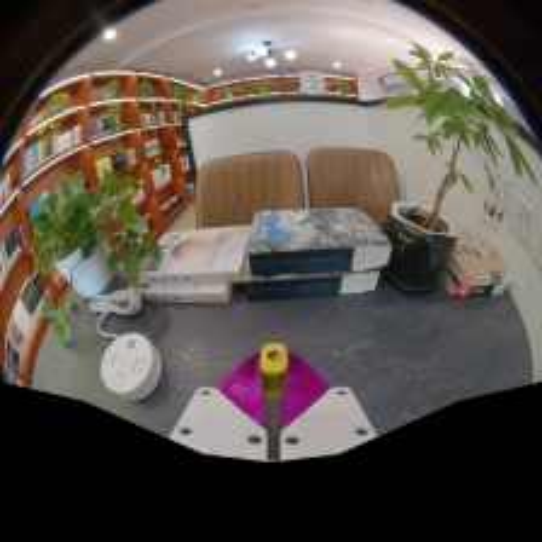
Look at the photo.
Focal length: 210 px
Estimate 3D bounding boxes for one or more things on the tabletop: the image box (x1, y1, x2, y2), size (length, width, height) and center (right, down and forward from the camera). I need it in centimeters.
1. white round power strip: [102, 334, 162, 402]; [10.0, 9.4, 3.1]; [-19.1, 13.4, 22.1] cm

